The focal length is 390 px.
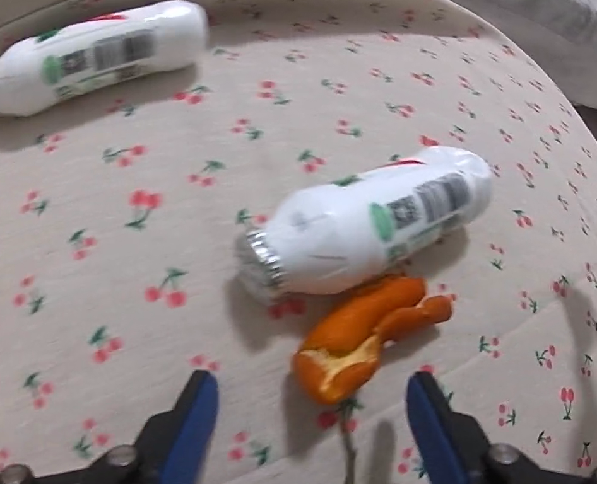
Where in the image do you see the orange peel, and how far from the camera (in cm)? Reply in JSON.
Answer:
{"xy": [369, 338], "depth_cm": 12.4}

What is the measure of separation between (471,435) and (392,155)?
0.468ft

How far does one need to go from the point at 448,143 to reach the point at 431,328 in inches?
4.45

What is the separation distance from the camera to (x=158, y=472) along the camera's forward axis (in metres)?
0.067

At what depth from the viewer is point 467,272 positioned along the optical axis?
16.8 centimetres

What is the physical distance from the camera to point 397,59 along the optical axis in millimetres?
234

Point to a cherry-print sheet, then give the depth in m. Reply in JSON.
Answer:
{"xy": [11, 266], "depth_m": 0.118}

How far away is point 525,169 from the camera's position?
0.721ft

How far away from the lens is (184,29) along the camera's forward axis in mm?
156

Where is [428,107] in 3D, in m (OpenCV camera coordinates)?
(0.077, -0.083, 0.217)

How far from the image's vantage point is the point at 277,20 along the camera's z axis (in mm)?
221

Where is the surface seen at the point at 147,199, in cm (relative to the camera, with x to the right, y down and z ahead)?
(-5.9, -1.8, 14.5)

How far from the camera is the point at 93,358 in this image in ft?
0.372

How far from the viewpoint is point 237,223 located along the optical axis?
0.150 metres

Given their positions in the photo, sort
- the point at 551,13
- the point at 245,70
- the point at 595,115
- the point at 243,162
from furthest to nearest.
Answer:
the point at 595,115 > the point at 551,13 > the point at 245,70 > the point at 243,162

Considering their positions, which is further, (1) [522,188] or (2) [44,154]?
(1) [522,188]

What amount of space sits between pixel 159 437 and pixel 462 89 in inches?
10.49

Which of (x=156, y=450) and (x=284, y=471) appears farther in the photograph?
(x=284, y=471)

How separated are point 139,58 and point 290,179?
9.1cm
